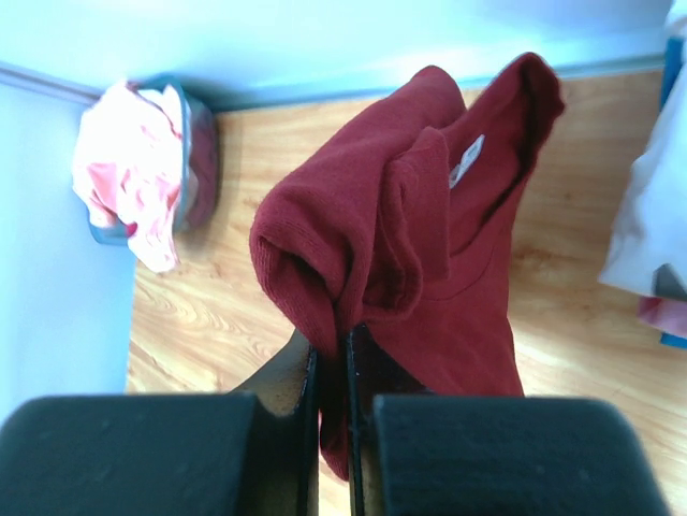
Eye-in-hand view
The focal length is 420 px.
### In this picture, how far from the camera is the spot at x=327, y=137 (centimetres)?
It's 50 cm away.

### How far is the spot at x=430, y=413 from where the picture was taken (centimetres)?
It's 3 cm away.

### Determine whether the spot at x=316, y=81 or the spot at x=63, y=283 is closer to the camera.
That would be the spot at x=316, y=81.

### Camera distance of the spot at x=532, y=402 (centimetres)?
Roughly 3 cm from the viewpoint.

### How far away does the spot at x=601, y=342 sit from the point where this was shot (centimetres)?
32 cm from the camera.

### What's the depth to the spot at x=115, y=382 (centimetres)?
About 90 cm from the camera.

